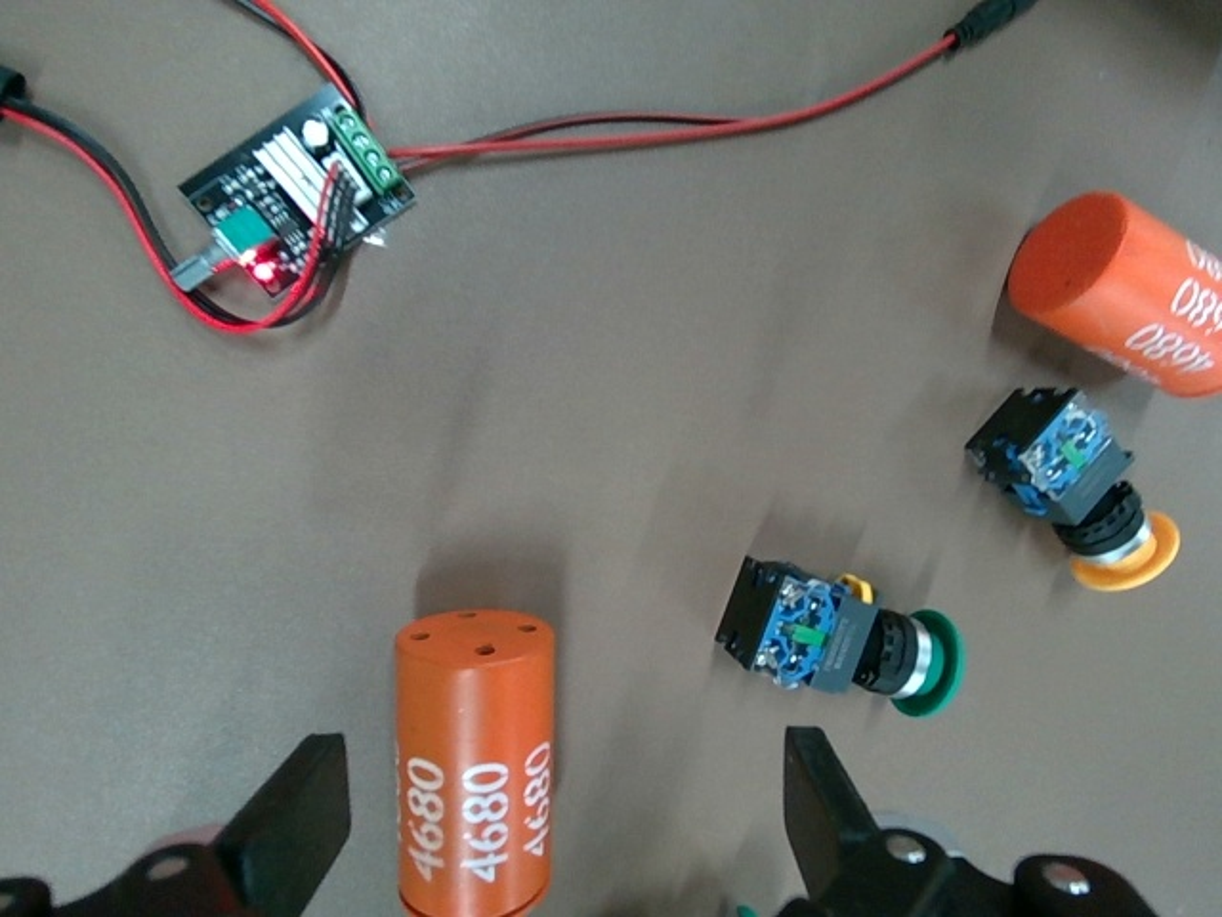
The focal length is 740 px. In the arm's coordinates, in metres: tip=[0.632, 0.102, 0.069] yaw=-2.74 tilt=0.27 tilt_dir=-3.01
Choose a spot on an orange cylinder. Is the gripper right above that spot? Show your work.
Orange cylinder: pixel (472, 669)
Where the gripper would land: (539, 668)
Error right in the picture ~ -0.019 m
Error up in the picture ~ 0.005 m
Picture right, in the arm's axes = (cos(yaw), sin(yaw)) = (cos(-2.74), sin(-2.74)) = (-0.920, -0.391)
Picture up, in the arm's axes = (-sin(yaw), cos(yaw)) = (0.391, -0.920)
Move = error right * picture right + error up * picture up = -0.019 * (-0.920, -0.391) + 0.005 * (0.391, -0.920) = (0.019, 0.003) m
Target = tip + move = (0.632, 0.102) + (0.019, 0.003) = (0.651, 0.105) m
Distance to move = sqrt(0.019**2 + 0.003**2) = 0.019 m
Lined up (within 0.02 m)? 0.019 < 0.02, so yes
